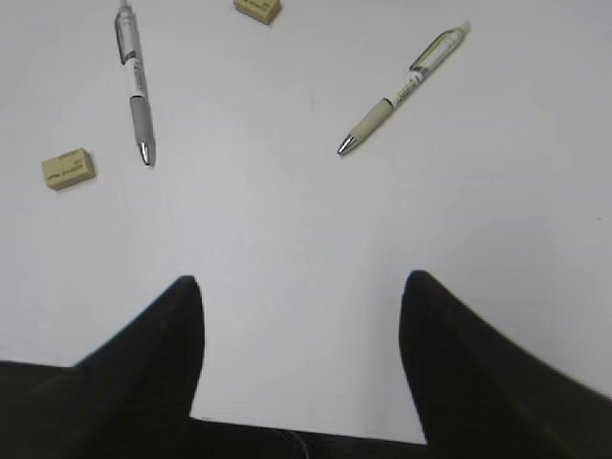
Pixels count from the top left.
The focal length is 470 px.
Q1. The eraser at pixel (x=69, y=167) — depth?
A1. Roughly 0.349 m

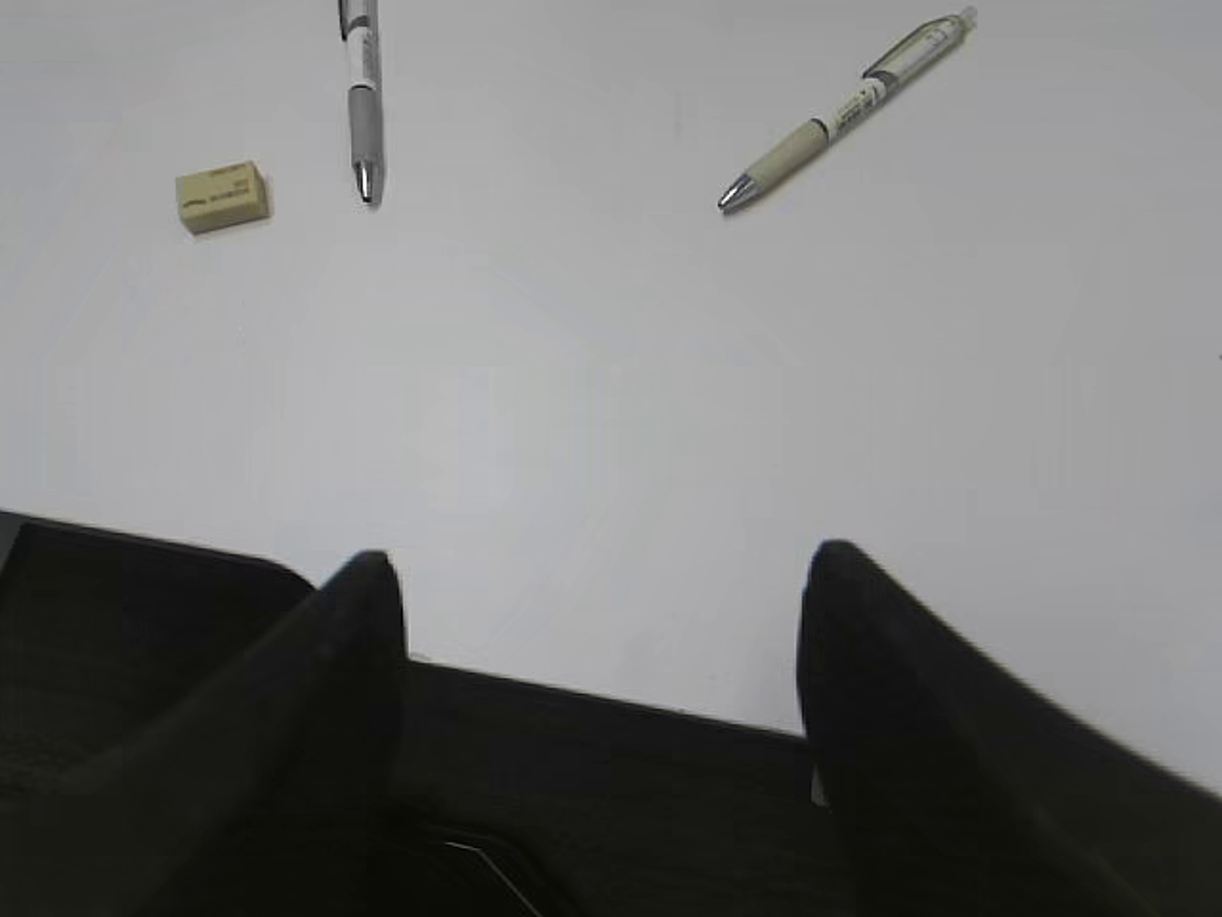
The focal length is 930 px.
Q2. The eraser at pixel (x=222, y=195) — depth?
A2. Roughly 0.378 m

